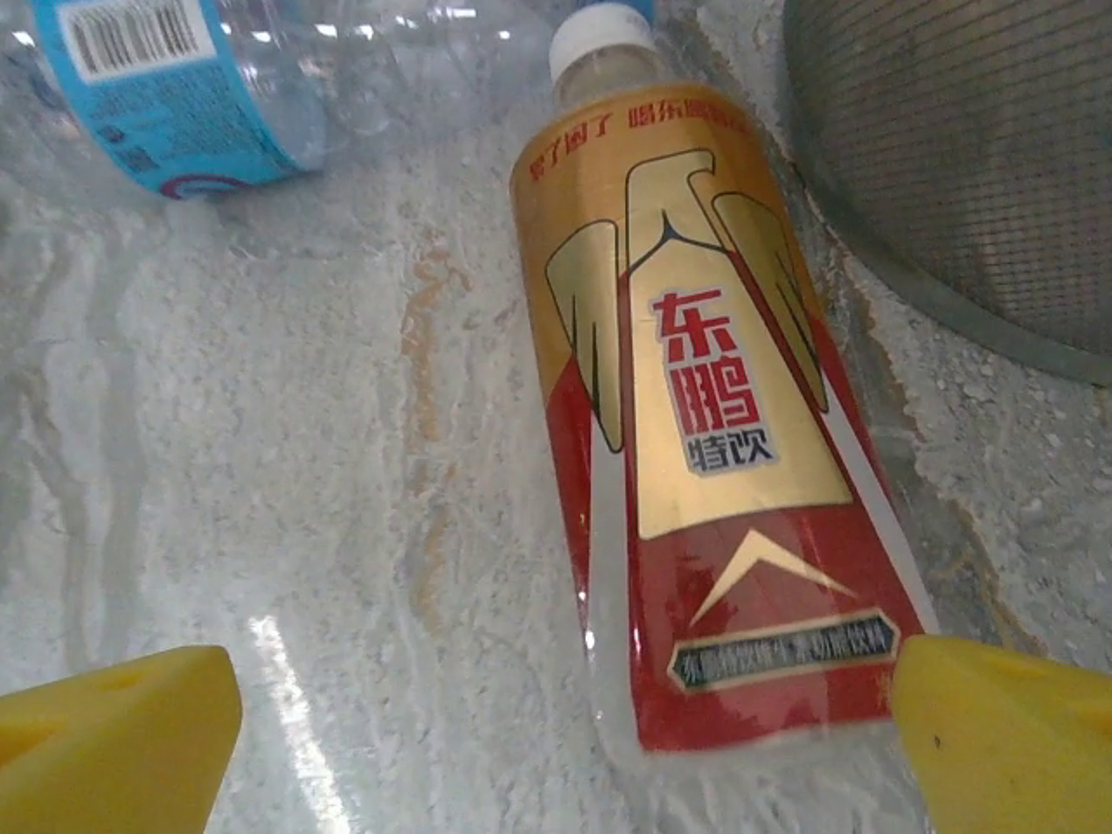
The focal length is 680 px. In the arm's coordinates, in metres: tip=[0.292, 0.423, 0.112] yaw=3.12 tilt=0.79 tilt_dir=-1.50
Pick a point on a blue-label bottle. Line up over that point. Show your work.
Blue-label bottle: pixel (176, 89)
Going straight down, the gripper lands at: (582, 671)
Offset right in the picture ≈ -0.102 m
Offset up in the picture ≈ 0.146 m
Picture right, in the arm's axes = (cos(yaw), sin(yaw)) = (cos(3.12), sin(3.12)) = (-1.000, 0.022)
Picture up, in the arm's axes = (-sin(yaw), cos(yaw)) = (-0.022, -1.000)
Move = offset right × picture right + offset up × picture up = -0.102 × (-1.000, 0.022) + 0.146 × (-0.022, -1.000) = (0.099, -0.148) m
New position = tip + move = (0.292, 0.423) + (0.099, -0.148) = (0.391, 0.275) m
Distance to move = √(0.099² + (-0.148)²) = 0.178 m
Already lined up (within 0.02 m)? 0.178 ≥ 0.02, so no
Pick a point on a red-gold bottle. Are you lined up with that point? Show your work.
Red-gold bottle: pixel (713, 436)
Going straight down, the gripper lands at: (582, 671)
Offset right in the picture ≈ 0.026 m
Offset up in the picture ≈ 0.041 m
Picture right, in the arm's axes = (cos(yaw), sin(yaw)) = (cos(3.12), sin(3.12)) = (-1.000, 0.022)
Picture up, in the arm's axes = (-sin(yaw), cos(yaw)) = (-0.022, -1.000)
Move = offset right × picture right + offset up × picture up = 0.026 × (-1.000, 0.022) + 0.041 × (-0.022, -1.000) = (-0.027, -0.040) m
New position = tip + move = (0.292, 0.423) + (-0.027, -0.040) = (0.265, 0.383) m
Distance to move = √((-0.027)² + (-0.040)²) = 0.048 m
Lined up (within 0.02 m)? 0.048 ≥ 0.02, so no
